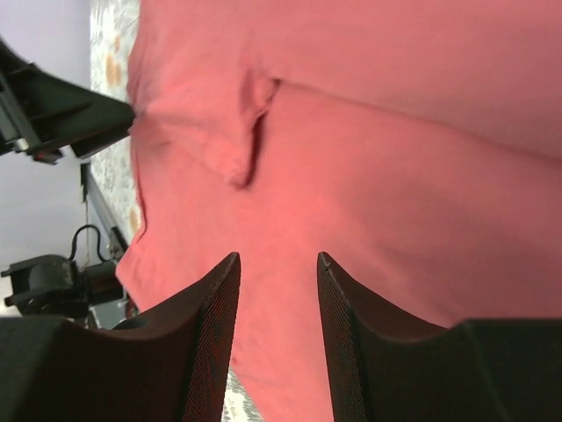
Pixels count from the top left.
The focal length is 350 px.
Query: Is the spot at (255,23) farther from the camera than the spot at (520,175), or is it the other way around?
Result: The spot at (255,23).
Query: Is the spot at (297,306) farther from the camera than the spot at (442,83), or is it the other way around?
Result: The spot at (297,306).
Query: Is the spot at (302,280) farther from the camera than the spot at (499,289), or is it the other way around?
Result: The spot at (302,280).
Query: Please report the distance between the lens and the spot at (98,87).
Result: 552 mm.
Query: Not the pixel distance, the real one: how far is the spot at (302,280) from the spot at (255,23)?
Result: 165 mm.
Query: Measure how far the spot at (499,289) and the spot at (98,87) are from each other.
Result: 613 mm.
